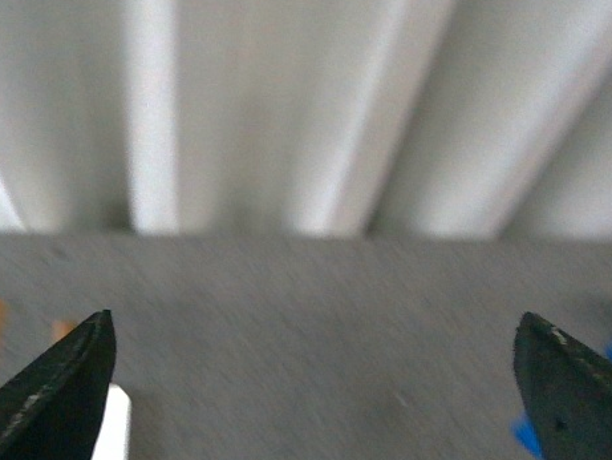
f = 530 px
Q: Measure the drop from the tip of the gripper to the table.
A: About 31.2 centimetres
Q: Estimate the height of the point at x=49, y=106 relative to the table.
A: About 14.3 centimetres
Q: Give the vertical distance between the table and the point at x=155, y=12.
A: About 23.2 centimetres
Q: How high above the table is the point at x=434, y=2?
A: About 26.0 centimetres
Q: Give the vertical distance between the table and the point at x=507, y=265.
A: About 0.0 centimetres
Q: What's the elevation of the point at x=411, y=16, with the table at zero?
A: About 25.0 centimetres
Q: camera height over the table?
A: About 39.8 centimetres
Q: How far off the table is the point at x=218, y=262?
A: About 0.0 centimetres
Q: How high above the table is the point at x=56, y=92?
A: About 15.4 centimetres
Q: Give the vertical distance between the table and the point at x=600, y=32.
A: About 25.5 centimetres
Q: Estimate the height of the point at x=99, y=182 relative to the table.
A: About 4.5 centimetres
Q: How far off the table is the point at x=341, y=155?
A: About 10.9 centimetres
